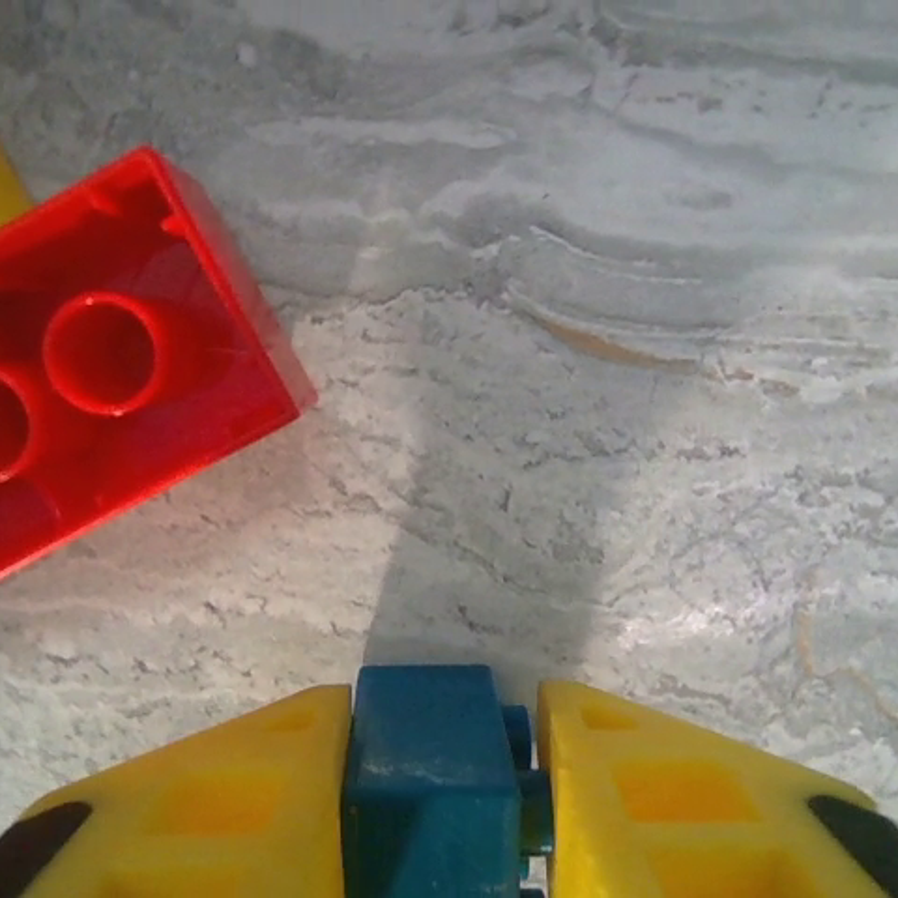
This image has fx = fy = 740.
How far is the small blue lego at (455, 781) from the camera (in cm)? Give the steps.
Real span: about 1.8 cm
Edge pixels: (345, 781), (521, 781)
Span in the image = 521 - 345 = 176 px
Depth = focal length * real span / span in the image = 740 * 1.8 / 176 = 7.6 cm
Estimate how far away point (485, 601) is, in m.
0.11
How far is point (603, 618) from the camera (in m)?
0.11
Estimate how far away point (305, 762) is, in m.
0.07
